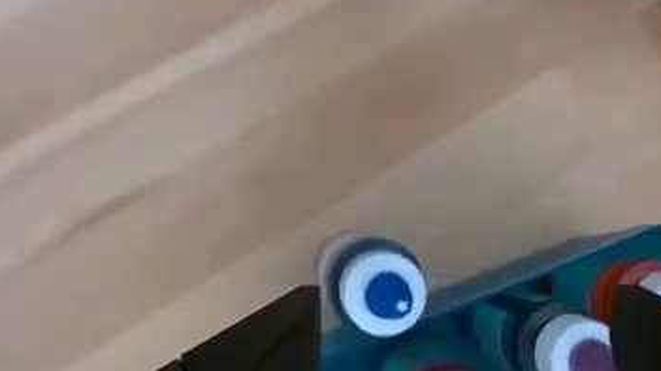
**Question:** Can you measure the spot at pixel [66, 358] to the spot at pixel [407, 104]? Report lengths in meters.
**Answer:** 0.201 m

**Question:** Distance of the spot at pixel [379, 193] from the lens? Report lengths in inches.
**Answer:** 12.1 in

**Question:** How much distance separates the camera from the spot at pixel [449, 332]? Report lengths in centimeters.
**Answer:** 27.3 cm

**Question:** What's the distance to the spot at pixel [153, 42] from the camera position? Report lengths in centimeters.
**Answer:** 29.9 cm

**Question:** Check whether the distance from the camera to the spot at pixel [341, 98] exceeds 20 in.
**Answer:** No

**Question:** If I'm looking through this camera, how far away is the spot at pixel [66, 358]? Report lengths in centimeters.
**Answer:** 28.5 cm

